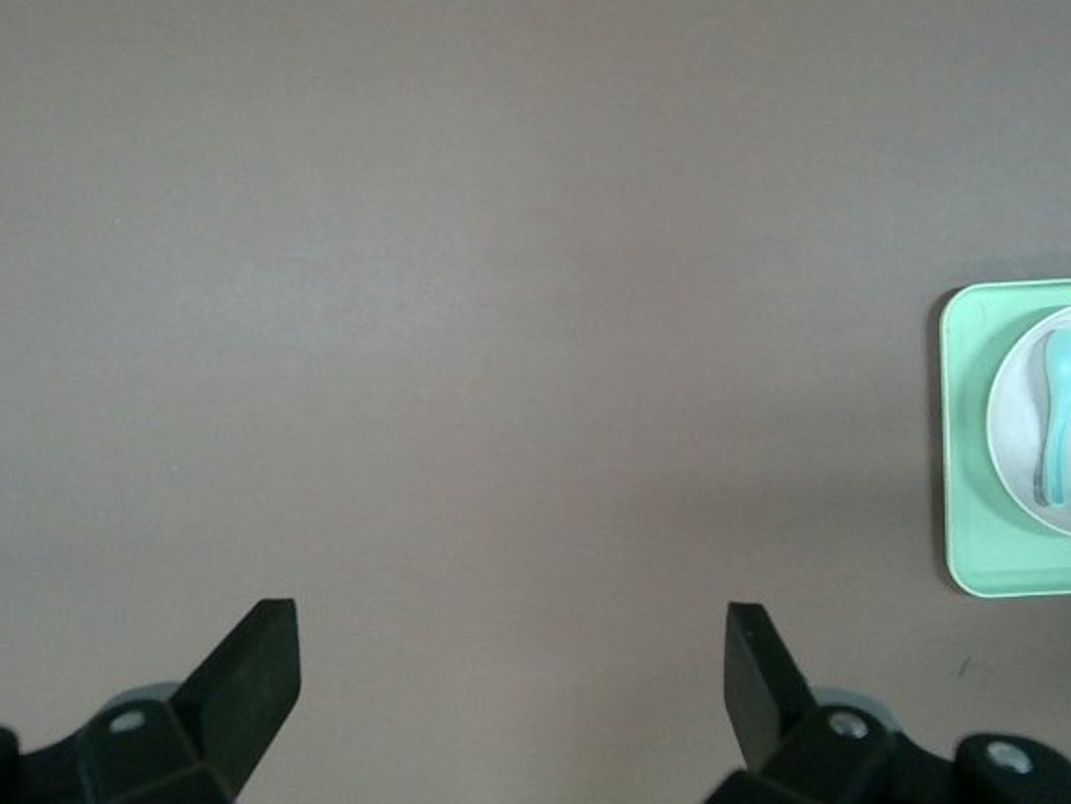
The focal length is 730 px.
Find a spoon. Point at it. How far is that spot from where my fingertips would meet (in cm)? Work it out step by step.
Where the fingertips would meet: pixel (511, 651), depth ≈ 16.4 cm
Spoon: pixel (1068, 353), depth ≈ 60.5 cm
Forward = object depth - fingertip depth = 60.5 - 16.4 = 44.1 cm
Right of the fingertips ≈ 43.8 cm
Down from the fingertips ≈ -8.1 cm
Distance = √(forward² + right² + down²) = √(44.1² + 43.8² + (-8.1)²) = 62.7 cm
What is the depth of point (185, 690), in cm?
11.7
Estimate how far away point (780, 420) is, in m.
0.624
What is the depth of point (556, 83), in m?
0.614
